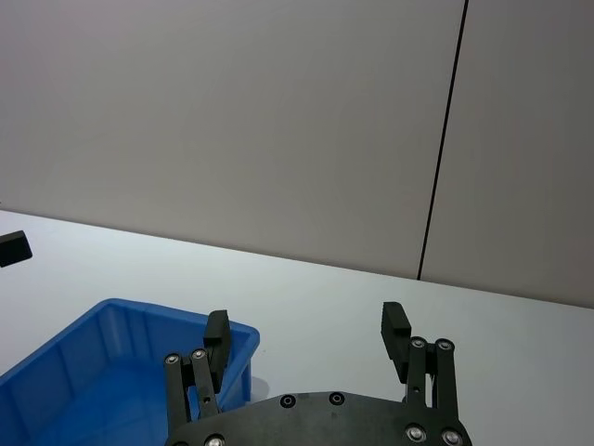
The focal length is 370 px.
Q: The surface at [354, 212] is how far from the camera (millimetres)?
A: 561 mm from the camera.
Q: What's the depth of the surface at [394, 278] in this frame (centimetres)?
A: Roughly 56.2 cm.
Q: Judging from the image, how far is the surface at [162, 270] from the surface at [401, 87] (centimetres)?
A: Around 43.8 cm, point to point.
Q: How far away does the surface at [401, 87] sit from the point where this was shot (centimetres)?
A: Maybe 47.6 cm.
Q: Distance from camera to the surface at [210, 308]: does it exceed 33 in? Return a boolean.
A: False
